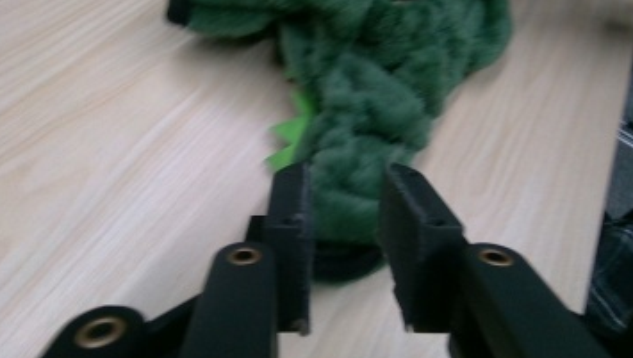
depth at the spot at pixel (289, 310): 7.9 centimeters
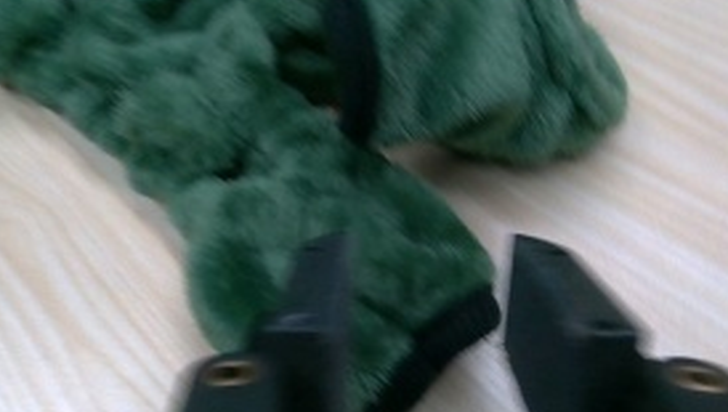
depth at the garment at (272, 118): 16.4 centimeters
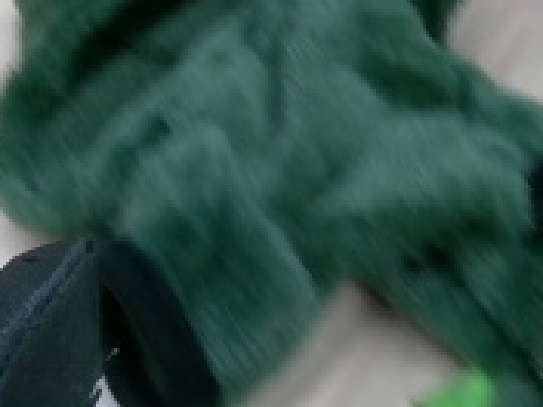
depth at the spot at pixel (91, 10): 19.0 centimeters
